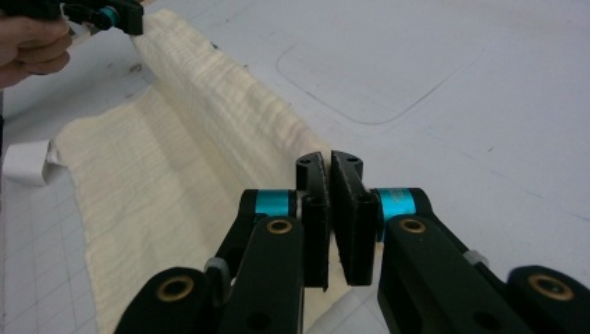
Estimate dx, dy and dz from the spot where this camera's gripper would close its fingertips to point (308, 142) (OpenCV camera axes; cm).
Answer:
(-0.2, -1.9, 4.3)

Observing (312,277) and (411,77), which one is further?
(411,77)

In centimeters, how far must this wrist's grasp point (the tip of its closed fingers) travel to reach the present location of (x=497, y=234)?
10.8

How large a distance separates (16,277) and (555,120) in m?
0.379

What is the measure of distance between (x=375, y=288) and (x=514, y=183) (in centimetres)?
9.8

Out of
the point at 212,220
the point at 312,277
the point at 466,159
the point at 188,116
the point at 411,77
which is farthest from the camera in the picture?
the point at 188,116

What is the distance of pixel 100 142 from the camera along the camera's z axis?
0.291 meters

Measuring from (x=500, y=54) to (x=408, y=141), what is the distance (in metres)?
0.107

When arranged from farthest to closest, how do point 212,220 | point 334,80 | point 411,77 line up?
point 334,80 → point 411,77 → point 212,220

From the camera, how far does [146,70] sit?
1.162 feet

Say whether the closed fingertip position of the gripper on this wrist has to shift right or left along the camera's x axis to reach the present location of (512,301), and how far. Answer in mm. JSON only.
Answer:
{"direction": "right", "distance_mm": 31}

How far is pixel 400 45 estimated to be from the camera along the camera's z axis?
0.263m

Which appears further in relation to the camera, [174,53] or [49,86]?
[49,86]

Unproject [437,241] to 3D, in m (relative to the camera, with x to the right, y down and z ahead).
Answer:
(0.030, 0.016, 0.064)

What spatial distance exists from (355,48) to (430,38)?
64 millimetres

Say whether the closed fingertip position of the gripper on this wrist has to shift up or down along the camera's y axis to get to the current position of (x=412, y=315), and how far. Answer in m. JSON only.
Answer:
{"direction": "down", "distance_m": 0.023}

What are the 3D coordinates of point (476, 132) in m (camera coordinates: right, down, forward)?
(0.116, -0.021, 0.192)

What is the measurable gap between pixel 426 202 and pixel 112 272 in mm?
206

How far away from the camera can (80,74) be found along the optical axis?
0.397 metres

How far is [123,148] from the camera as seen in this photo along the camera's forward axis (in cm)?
27.7

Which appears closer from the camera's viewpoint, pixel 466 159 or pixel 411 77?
pixel 466 159

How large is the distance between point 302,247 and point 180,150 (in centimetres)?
21.6

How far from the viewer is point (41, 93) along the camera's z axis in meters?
0.393

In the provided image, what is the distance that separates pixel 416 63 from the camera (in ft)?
0.799

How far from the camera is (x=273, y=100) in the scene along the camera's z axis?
184 millimetres

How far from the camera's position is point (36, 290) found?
20.7cm

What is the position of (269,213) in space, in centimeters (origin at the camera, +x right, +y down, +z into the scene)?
(-0.7, 1.3, 8.3)
